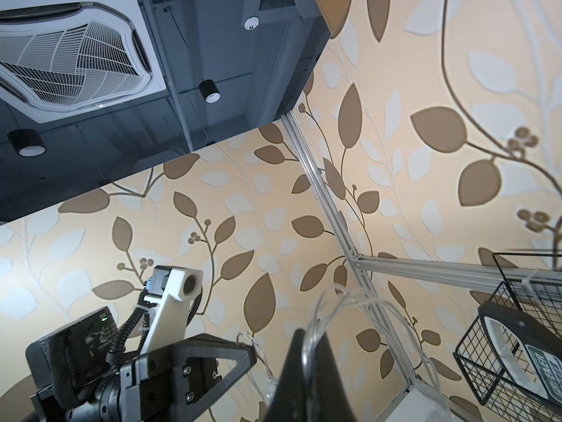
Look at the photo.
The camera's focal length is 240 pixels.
What is the distance between the surface at (x=553, y=208) and the surface at (x=265, y=237), measured point to point?
A) 62.4 cm
B) 34.8 cm
A)

Tell me which of the surface at (x=307, y=308) and the surface at (x=97, y=66) sits nearer to the lens.
A) the surface at (x=307, y=308)
B) the surface at (x=97, y=66)
A)

Which has more distance from the camera: the surface at (x=553, y=208) or the surface at (x=265, y=237)?
A) the surface at (x=265, y=237)
B) the surface at (x=553, y=208)
A)

Distance of the surface at (x=467, y=391) relative to the surface at (x=62, y=320)?
A) 46.2 cm
B) 21.2 cm
C) 100.3 cm
C)

Tell me how far into the scene the surface at (x=467, y=391) sits, measured from the camera.
A) 56.4 cm
B) 37.5 cm
A)

Estimate the camera's range to the surface at (x=239, y=280).
A) 71.2 cm
B) 152.2 cm
A)

Distance of the surface at (x=307, y=308) relative to the surface at (x=97, y=66)?
A) 454.1 cm
B) 213.4 cm
C) 662.4 cm
D) 311.3 cm
B)

